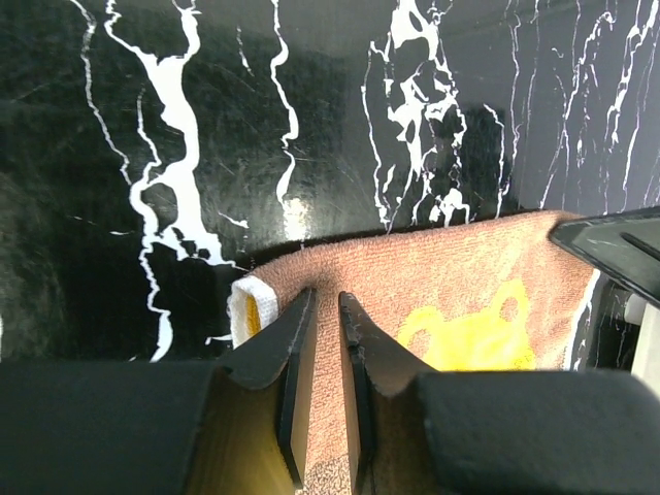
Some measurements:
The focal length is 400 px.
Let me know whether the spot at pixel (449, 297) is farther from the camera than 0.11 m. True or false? true
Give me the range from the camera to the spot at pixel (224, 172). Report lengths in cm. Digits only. 12.7
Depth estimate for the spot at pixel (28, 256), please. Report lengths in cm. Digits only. 10.1
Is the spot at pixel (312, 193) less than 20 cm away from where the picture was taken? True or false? true
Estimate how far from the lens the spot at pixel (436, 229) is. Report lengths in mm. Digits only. 191
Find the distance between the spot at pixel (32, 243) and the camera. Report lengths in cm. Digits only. 10.1
